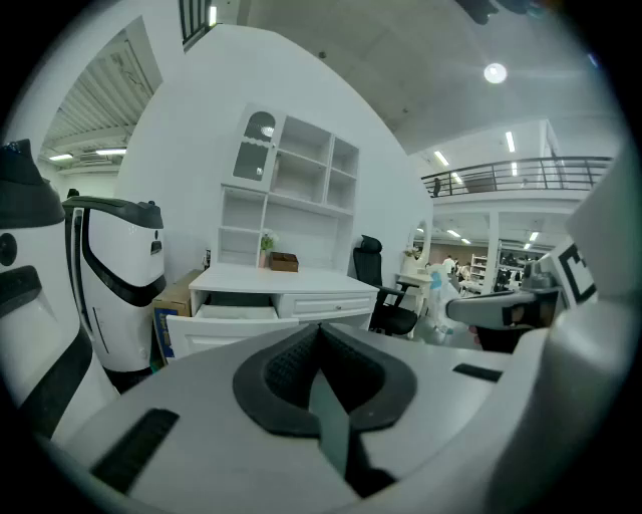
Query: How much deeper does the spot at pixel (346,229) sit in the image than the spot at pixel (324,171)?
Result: 8.1 in
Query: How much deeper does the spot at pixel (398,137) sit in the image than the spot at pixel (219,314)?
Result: 135.6 in
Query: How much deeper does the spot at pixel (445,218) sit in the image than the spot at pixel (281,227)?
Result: 127.4 in
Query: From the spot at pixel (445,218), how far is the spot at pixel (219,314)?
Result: 255.4 in
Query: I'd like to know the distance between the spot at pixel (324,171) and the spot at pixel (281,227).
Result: 21.9 in
